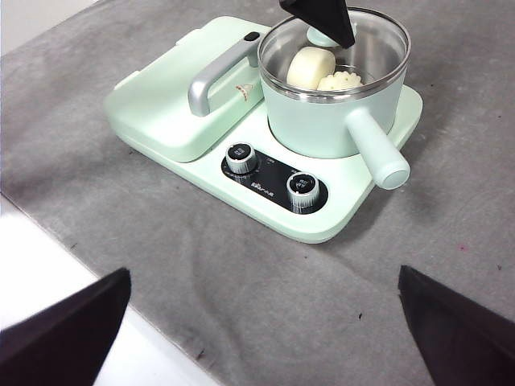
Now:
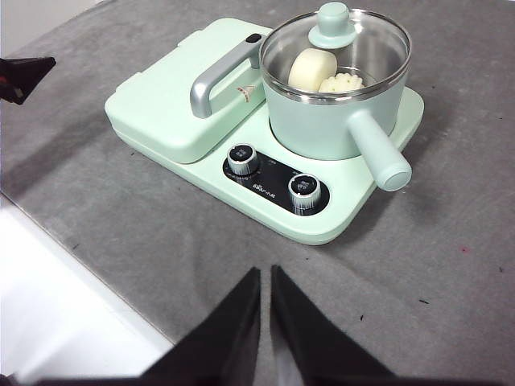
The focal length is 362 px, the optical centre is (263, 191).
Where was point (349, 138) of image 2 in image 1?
[348, 137]
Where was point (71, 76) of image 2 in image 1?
[69, 75]
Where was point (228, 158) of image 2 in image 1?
[226, 157]
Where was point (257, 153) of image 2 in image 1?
[255, 151]
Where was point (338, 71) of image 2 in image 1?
[336, 69]
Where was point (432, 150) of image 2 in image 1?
[431, 149]
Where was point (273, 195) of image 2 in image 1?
[271, 194]
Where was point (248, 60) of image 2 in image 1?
[246, 58]
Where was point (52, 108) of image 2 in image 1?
[51, 107]
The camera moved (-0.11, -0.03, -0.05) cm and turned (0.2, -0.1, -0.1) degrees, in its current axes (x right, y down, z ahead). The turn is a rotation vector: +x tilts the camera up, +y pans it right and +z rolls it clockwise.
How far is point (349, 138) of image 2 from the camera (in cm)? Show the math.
Match in image 1: (348, 137)
Lens distortion: small
Corrected for the turn = (348, 137) rotated by (-0.2, 0.1, 0.1) degrees = (349, 138)
Shift in x = 349 - 349 = 0 px, too small to triangulate
Depth ~ 37.8 cm
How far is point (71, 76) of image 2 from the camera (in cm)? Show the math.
Match in image 1: (69, 75)
Lens distortion: small
Corrected for the turn = (69, 75) rotated by (-0.2, 0.1, 0.1) degrees = (70, 76)
Shift in x = 70 - 71 = -1 px, too small to triangulate
Depth ~ 69.4 cm
